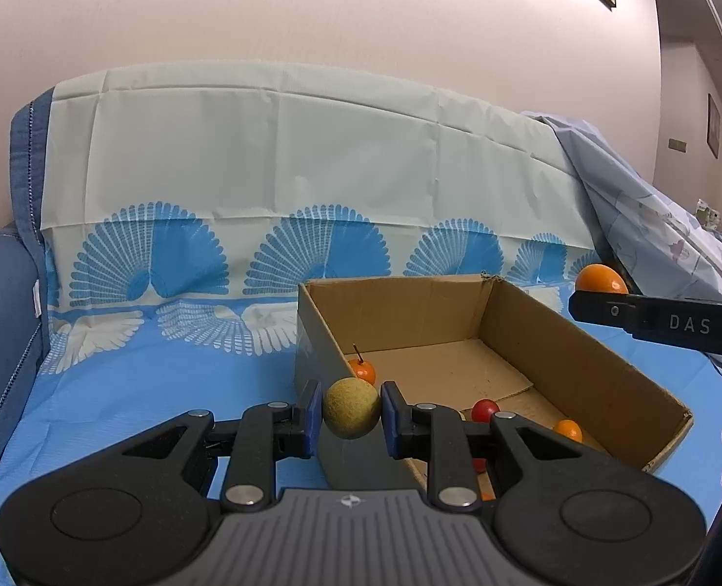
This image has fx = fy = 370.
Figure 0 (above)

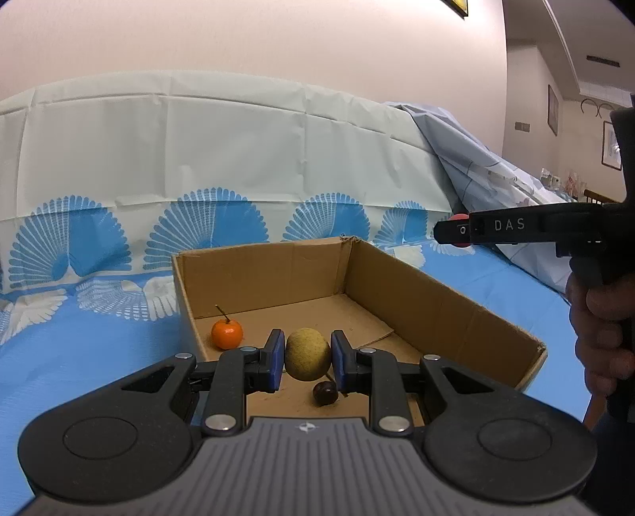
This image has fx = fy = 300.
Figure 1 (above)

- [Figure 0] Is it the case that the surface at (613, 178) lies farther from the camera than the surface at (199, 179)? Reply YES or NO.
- YES
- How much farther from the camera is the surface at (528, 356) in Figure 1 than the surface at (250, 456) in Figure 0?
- 0.162 m
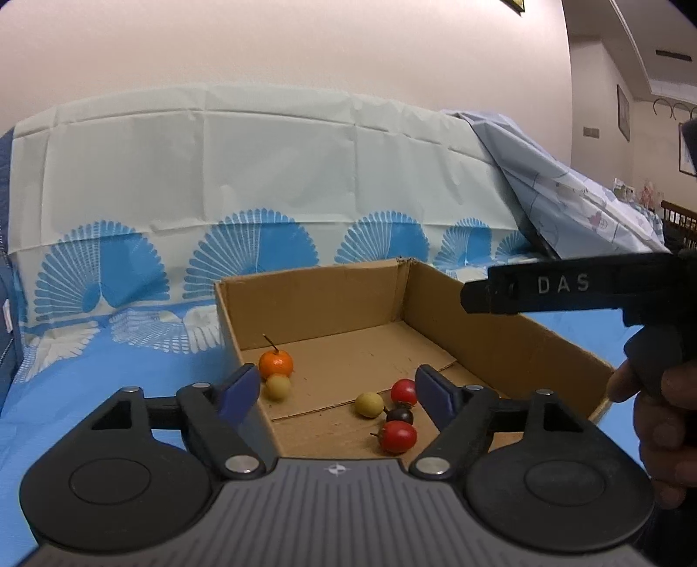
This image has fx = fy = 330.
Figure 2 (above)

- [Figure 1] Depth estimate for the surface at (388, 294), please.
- 0.423 m
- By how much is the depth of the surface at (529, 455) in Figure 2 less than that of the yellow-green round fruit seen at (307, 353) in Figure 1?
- 0.072 m
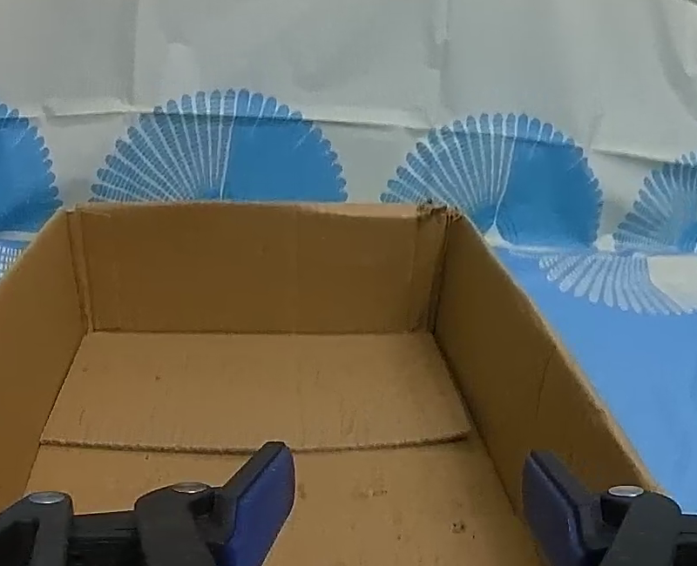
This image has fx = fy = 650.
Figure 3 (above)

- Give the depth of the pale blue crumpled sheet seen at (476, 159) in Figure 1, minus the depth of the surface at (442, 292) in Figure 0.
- 0.385 m
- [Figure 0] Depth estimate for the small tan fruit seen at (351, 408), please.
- 0.132 m
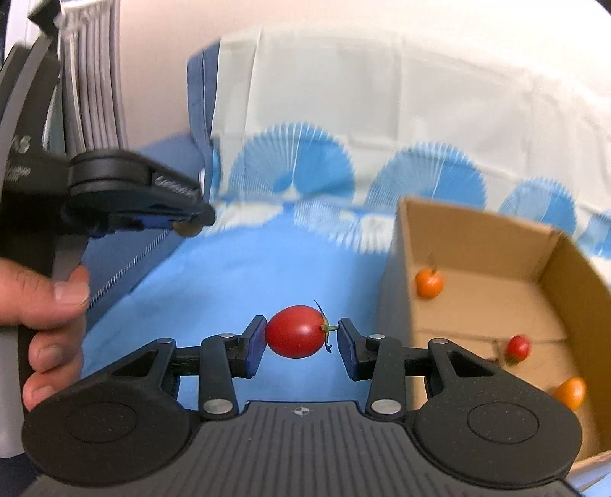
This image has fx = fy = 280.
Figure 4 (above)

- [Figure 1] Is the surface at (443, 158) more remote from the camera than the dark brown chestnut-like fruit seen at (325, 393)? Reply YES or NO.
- YES
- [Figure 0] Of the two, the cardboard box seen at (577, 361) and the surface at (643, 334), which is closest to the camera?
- the surface at (643, 334)
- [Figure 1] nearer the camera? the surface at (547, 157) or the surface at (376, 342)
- the surface at (376, 342)
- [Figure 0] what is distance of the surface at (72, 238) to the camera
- 0.421 m
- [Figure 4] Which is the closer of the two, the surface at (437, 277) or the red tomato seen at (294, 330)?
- the red tomato seen at (294, 330)
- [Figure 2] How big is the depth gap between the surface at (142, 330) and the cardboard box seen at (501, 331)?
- 0.125 m
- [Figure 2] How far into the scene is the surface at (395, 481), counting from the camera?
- 0.055 m
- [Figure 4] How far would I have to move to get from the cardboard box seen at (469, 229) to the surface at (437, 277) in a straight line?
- 0.096 m
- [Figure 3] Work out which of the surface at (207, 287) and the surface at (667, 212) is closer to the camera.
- the surface at (207, 287)
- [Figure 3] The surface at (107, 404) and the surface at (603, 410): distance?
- 0.303 m
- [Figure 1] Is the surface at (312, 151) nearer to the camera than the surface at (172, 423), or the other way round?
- the surface at (172, 423)
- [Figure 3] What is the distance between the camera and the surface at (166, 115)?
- 0.628 m
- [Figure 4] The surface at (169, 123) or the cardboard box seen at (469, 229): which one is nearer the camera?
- the cardboard box seen at (469, 229)
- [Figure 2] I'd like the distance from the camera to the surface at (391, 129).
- 0.699 m
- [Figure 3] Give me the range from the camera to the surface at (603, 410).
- 0.242 m
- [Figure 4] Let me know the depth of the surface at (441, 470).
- 0.037 m
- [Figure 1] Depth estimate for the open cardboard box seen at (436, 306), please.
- 0.349 m
